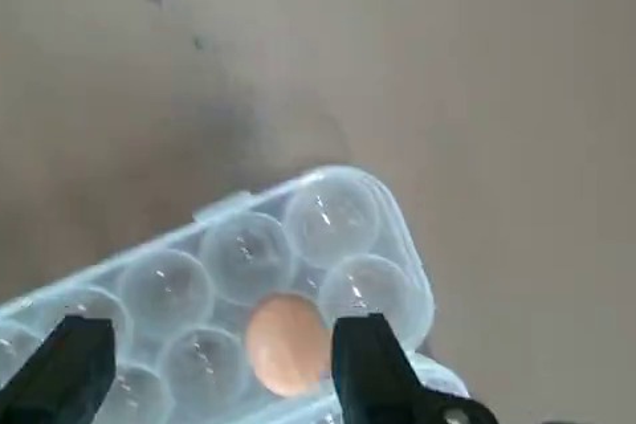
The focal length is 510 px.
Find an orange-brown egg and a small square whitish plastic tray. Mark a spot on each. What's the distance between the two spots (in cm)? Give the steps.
Orange-brown egg: pixel (286, 338), depth ~ 26.0 cm
Small square whitish plastic tray: pixel (325, 237), depth ~ 28.2 cm
Offset in the image plane ~ 5.3 cm
Depth offset = 28.2 - 26.0 = 2.2 cm
Total distance = sqrt(offset in the image plane**2 + depth offset**2) = sqrt(5.3**2 + 2.2**2) = 5.7 cm
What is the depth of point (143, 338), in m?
0.275
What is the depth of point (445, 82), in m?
0.289
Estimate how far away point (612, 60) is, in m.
0.292
